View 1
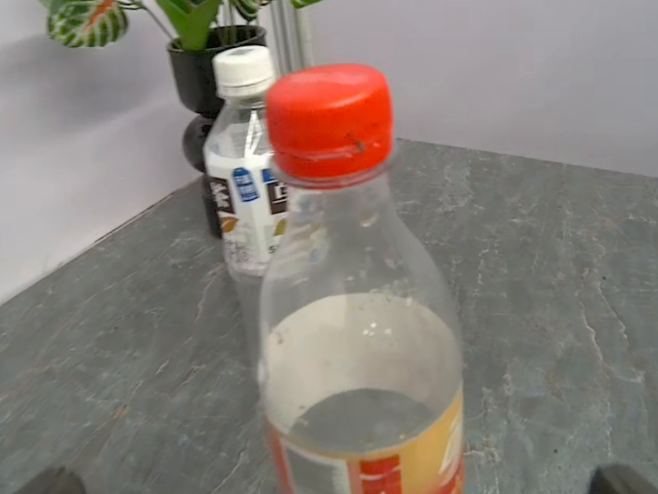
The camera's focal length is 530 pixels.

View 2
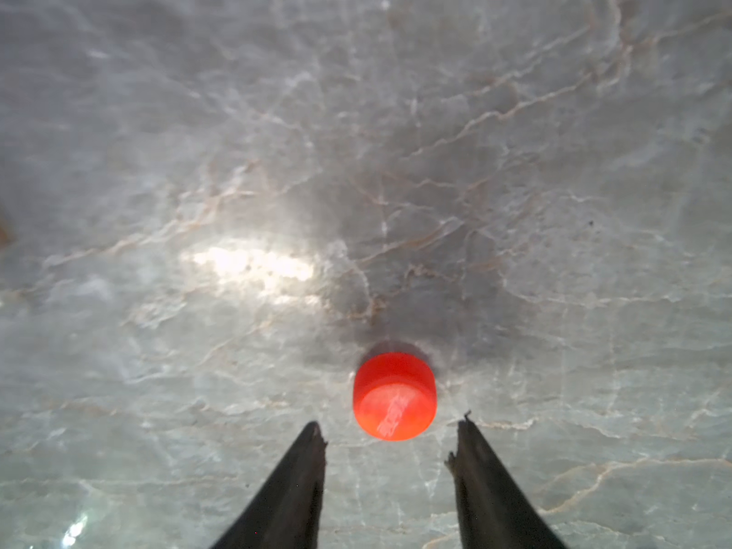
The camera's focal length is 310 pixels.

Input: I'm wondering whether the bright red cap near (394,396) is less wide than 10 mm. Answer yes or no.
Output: No
